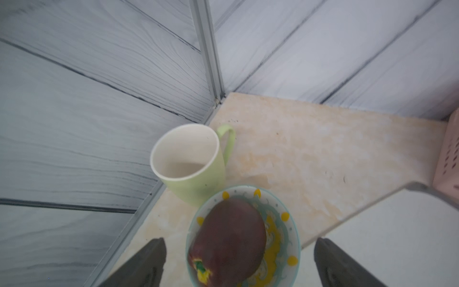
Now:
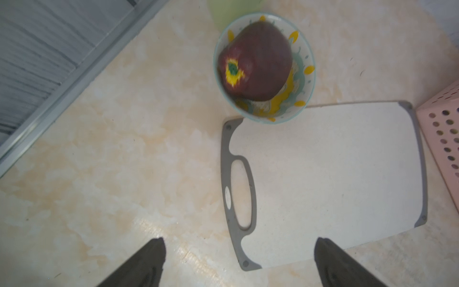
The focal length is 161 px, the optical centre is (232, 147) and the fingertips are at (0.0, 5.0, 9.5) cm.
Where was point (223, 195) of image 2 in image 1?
out of view
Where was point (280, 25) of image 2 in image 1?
[242, 190]
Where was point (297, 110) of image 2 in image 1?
[292, 271]
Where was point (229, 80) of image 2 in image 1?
[201, 279]
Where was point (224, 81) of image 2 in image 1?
[197, 280]
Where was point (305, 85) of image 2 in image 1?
[289, 233]
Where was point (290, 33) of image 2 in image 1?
[253, 191]
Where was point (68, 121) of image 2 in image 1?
out of view
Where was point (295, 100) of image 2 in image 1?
[286, 254]
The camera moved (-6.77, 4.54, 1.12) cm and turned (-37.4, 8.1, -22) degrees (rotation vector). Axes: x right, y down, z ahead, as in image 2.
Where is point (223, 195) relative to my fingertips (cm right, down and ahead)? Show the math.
Match in image 1: out of view, so can't triangulate
Estimated depth ≈ 21.9 cm
Right of the camera ≈ -1.3 cm
Down from the camera ≈ 6.1 cm
Offset = (right, down, depth) - fingertips = (-1.3, 6.1, 21.9) - (0.0, 5.0, 9.5) = (-1.3, 1.1, 12.4) cm
Would the fingertips close on that exact spot? no
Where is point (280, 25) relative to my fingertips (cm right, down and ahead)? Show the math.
Match in image 1: (242, 190)
Lens distortion: small
Corrected for the turn = (242, 190) rotated by (37.4, -8.1, 22) degrees = (223, 79)
Disparity in x = 223 - 280 = -57 px
Pixels from centre = 223 - 232 = -9 px
Depth = (focal length × move right - pixels from centre × move ahead) / disparity = (161 × (-6.77) - (-9) × 1.12) / (-57) = (-1089.97 - (-10.08)) / (-57) = -1079.89 / (-57) = 18.9 cm
Right of the camera ≈ 5.7 cm
Down from the camera ≈ -13.5 cm
Offset = (right, down, depth) - fingertips = (5.7, -13.5, 18.9) - (0.0, 5.0, 9.5) = (5.7, -18.5, 9.4) cm
Would the fingertips close on that exact spot? no
